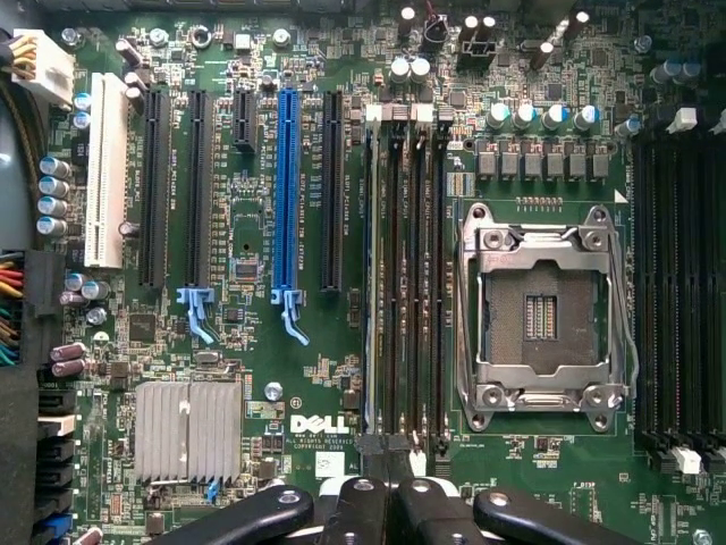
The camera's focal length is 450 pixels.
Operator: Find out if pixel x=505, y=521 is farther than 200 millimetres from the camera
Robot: No
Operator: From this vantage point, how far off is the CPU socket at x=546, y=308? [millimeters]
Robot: 204
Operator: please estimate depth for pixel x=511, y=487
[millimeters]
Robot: 203
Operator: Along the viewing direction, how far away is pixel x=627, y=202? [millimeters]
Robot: 208
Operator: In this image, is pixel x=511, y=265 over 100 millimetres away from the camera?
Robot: Yes
